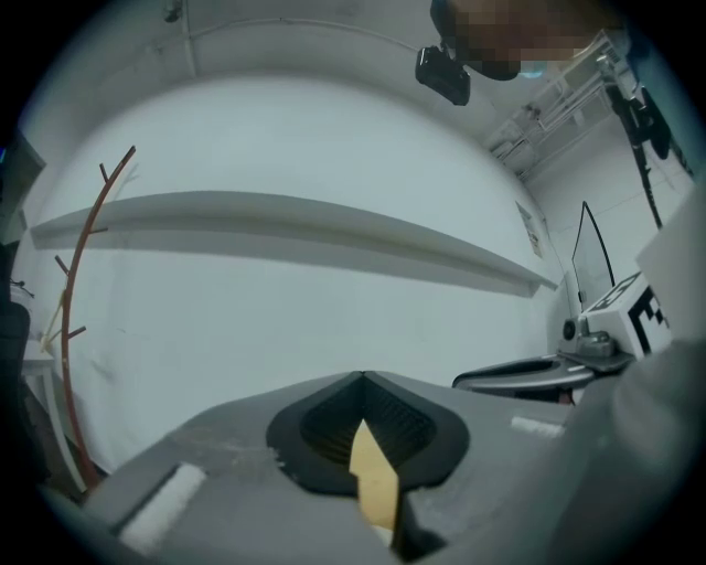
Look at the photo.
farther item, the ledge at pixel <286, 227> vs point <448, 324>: point <448, 324>
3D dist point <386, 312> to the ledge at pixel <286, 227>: 49.2 centimetres
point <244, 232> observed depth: 52.8 centimetres
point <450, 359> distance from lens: 64.2 centimetres
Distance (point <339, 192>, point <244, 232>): 37.0 centimetres
